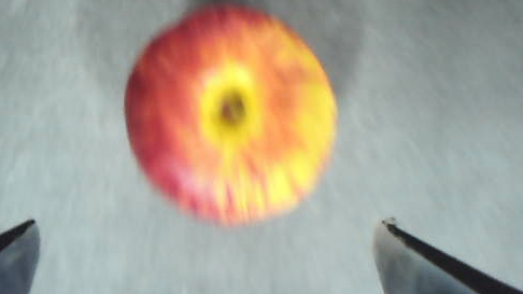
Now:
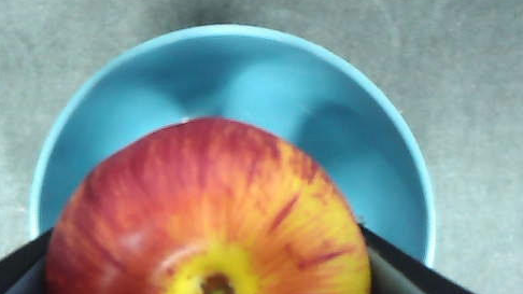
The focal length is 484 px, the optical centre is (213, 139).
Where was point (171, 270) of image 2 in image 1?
moved
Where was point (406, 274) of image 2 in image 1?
on the gripper
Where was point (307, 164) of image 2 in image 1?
moved
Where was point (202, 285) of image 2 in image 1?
moved
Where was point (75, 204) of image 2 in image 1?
moved
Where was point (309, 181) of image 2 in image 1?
moved
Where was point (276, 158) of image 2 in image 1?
moved
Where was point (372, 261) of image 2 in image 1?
on the gripper
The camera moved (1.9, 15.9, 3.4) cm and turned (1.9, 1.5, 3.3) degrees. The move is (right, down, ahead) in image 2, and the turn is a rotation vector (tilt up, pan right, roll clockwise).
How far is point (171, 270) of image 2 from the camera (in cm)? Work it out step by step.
Match in image 1: it moved, so can't triangulate
Estimated depth ≈ 8.8 cm
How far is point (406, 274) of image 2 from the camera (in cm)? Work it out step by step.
Match in image 1: it moves with the camera, so can't triangulate
Estimated depth ≈ 10.0 cm
